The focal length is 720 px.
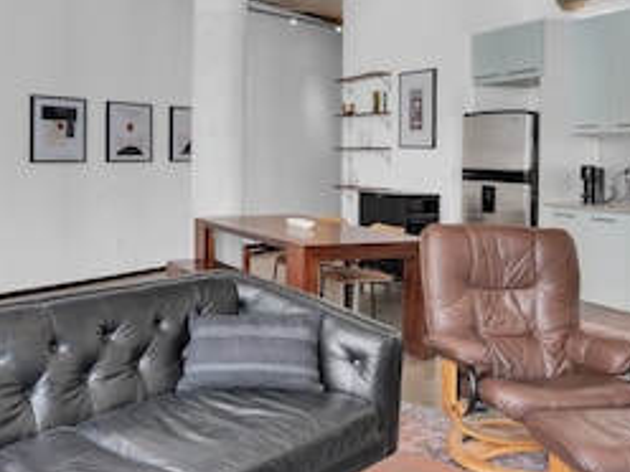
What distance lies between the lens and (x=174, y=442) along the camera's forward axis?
230 cm

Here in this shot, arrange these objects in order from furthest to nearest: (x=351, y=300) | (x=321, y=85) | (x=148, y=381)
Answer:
1. (x=321, y=85)
2. (x=351, y=300)
3. (x=148, y=381)

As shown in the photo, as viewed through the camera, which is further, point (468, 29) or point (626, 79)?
point (468, 29)

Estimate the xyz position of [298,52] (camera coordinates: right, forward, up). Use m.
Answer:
(-0.24, 9.28, 2.43)

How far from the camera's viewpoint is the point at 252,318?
296 centimetres

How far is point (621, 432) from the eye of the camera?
251 cm

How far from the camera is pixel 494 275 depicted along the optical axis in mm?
3534

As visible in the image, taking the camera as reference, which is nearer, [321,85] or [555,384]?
[555,384]

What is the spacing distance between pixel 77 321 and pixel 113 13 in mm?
5059

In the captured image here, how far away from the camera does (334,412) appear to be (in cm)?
267

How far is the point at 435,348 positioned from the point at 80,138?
466 centimetres

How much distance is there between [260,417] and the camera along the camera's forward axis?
2544 millimetres

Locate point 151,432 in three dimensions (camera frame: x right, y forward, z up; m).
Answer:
(-0.54, 2.37, -0.63)

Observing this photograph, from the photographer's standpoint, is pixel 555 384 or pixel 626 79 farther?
pixel 626 79

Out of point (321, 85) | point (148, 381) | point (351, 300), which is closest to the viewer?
point (148, 381)

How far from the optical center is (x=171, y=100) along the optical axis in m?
7.51

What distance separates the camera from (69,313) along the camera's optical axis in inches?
101

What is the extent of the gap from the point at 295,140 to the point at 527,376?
6450 millimetres

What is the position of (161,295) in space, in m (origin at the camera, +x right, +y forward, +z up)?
(-0.63, 2.90, -0.23)

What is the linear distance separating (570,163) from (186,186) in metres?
3.87

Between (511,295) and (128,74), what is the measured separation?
488cm

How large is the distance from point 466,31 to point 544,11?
0.69 metres

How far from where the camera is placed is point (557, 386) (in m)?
3.05
